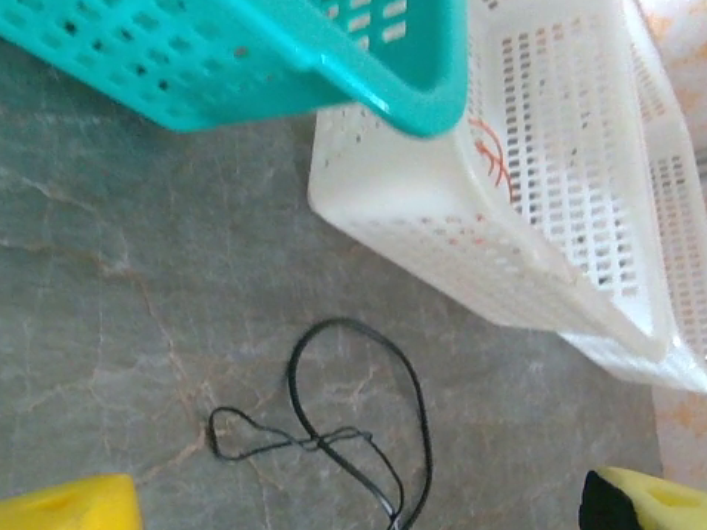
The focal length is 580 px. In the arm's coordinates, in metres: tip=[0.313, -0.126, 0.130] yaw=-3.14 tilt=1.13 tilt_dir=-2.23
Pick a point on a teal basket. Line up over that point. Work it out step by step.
Teal basket: pixel (204, 27)
Where the gripper would land: (28, 497)
Gap right in the picture ≈ -0.011 m (measured in the arm's xy plane; from this camera angle, the point appears right of the landing spot)
Gap up in the picture ≈ 0.112 m
Picture right, in the arm's axes = (cos(yaw), sin(yaw)) = (cos(-3.14), sin(-3.14)) = (-1.000, -0.002)
Picture up, in the arm's axes = (-sin(yaw), cos(yaw)) = (0.002, -1.000)
Move = gap right * picture right + gap up * picture up = -0.011 * (-1.000, -0.002) + 0.112 * (0.002, -1.000) = (0.011, -0.112) m
Target = tip + move = (0.313, -0.126) + (0.011, -0.112) = (0.324, -0.238) m
Length of the move = sqrt(0.011^2 + (-0.112)^2) = 0.113 m
Lined up already (within 0.02 m)? 0.113 >= 0.02, so no
